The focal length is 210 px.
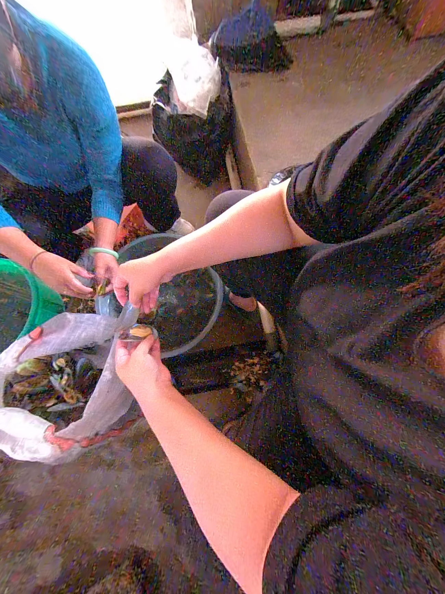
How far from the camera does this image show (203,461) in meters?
0.280

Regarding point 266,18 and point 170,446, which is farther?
point 266,18

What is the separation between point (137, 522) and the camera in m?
0.690

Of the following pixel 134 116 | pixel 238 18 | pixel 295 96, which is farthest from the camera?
pixel 134 116

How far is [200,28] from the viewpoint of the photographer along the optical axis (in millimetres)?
976

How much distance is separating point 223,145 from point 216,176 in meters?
0.153

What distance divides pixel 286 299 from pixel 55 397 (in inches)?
22.83

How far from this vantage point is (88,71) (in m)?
0.472

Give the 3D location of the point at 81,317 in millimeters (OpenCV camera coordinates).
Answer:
(-372, 54, 548)

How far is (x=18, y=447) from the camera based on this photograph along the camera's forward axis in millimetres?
447

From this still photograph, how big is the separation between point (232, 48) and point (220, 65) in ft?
0.352

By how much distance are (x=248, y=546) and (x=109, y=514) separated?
2.682 feet

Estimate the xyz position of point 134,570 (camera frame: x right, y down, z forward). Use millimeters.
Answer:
(-258, 803, 610)

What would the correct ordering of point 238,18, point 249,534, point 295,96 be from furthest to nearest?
1. point 238,18
2. point 295,96
3. point 249,534

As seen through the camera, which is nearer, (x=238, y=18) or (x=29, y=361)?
(x=29, y=361)

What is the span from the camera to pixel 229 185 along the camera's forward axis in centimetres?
106.3

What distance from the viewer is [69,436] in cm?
38.5

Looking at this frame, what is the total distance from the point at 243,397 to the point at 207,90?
3.842 feet

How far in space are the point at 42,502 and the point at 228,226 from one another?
1.098 meters

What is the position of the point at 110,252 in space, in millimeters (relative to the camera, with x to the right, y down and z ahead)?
(-313, -122, 579)

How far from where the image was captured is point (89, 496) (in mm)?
751

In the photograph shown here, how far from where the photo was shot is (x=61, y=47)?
1.403 ft

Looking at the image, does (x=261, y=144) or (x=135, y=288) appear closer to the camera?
(x=135, y=288)
